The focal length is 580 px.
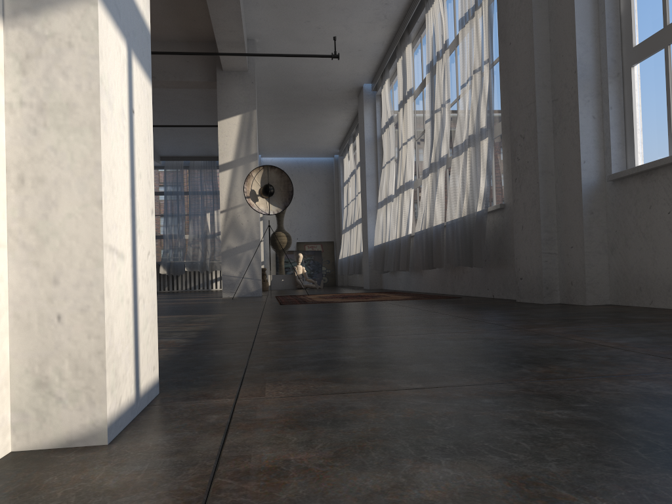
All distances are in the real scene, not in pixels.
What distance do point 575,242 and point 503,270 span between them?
4.31 feet

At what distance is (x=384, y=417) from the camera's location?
0.99 metres

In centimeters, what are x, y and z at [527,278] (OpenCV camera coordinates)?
(130, 11, 451)

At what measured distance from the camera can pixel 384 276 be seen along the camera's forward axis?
35.8 ft

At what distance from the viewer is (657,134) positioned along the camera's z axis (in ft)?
11.8

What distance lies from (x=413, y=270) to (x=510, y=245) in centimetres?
357

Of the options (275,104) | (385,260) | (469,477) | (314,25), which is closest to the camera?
(469,477)

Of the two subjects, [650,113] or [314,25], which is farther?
[314,25]

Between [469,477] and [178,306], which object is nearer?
[469,477]

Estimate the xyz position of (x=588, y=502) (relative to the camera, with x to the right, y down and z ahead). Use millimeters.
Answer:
(236, 245, 599)

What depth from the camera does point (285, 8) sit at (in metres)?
7.98

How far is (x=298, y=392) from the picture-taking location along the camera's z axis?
1.23 metres

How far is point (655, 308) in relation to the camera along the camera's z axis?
134 inches

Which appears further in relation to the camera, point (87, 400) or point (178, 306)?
point (178, 306)

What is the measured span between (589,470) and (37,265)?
0.81 metres

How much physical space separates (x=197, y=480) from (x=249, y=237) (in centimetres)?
836

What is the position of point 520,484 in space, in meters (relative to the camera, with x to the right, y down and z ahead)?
(0.18, 0.25, 0.66)

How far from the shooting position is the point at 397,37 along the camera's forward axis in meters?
8.86

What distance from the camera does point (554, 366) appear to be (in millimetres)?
1459

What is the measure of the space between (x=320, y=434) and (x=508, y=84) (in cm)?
443

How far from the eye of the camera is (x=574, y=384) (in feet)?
3.99

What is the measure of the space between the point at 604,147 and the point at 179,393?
3556mm

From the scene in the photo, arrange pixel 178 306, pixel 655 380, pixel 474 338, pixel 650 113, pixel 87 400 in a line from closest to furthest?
1. pixel 87 400
2. pixel 655 380
3. pixel 474 338
4. pixel 650 113
5. pixel 178 306
